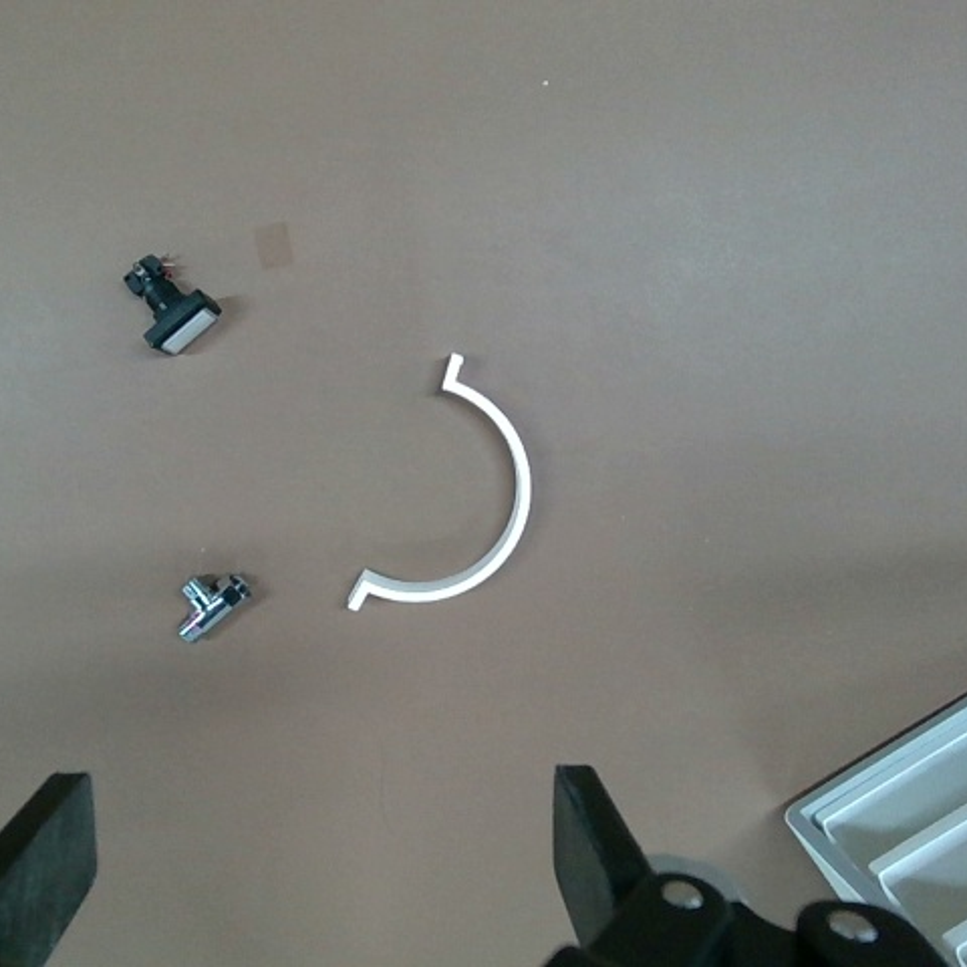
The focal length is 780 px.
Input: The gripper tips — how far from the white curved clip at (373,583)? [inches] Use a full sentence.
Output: From the end effector fingertips to the white curved clip at (373,583) it is 15.4in.
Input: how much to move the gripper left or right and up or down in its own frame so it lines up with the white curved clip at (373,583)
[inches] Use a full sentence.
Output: The sideways and vertical offset from the gripper's axis to the white curved clip at (373,583) is 0.3in right and 1.4in down.
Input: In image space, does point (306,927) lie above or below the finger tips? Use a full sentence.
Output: Point (306,927) appears below the finger tips in the shot.
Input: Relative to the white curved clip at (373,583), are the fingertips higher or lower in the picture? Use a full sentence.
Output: In the picture, the fingertips appear lower than the white curved clip at (373,583).
